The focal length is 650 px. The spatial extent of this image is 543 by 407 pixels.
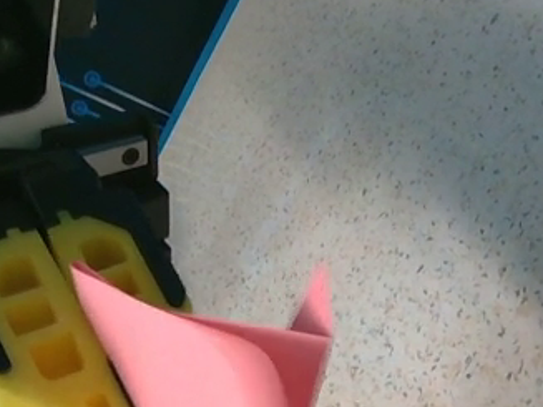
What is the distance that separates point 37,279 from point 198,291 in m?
0.348

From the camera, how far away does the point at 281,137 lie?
0.474 m

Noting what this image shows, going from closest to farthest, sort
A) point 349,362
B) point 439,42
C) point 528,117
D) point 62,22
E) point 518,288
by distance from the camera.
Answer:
1. point 62,22
2. point 518,288
3. point 528,117
4. point 349,362
5. point 439,42

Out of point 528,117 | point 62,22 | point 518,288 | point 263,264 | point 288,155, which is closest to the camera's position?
point 62,22

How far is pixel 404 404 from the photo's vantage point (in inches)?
10.63

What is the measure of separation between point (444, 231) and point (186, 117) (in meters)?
0.444

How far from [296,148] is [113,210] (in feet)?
0.928

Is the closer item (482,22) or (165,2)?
(482,22)

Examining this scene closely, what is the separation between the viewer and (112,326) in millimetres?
140

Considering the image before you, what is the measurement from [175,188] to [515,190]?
0.420 meters

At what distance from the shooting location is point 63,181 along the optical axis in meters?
0.173

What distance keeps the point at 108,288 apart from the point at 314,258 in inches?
9.66

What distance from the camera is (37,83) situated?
168mm

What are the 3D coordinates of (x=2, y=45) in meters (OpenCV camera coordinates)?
(-0.061, -0.036, 0.151)

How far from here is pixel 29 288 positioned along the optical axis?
0.158m

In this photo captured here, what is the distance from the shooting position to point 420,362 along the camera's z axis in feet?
0.890

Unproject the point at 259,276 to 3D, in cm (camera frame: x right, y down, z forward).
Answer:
(-0.8, 4.8, 42.3)

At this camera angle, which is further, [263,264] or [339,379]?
[263,264]

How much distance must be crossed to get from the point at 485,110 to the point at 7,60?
0.213 meters

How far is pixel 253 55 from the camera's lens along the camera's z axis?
0.583m

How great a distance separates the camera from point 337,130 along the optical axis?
1.333ft

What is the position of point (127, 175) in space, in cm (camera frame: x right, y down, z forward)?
(-4.7, -0.9, 21.1)

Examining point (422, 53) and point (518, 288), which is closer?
point (518, 288)
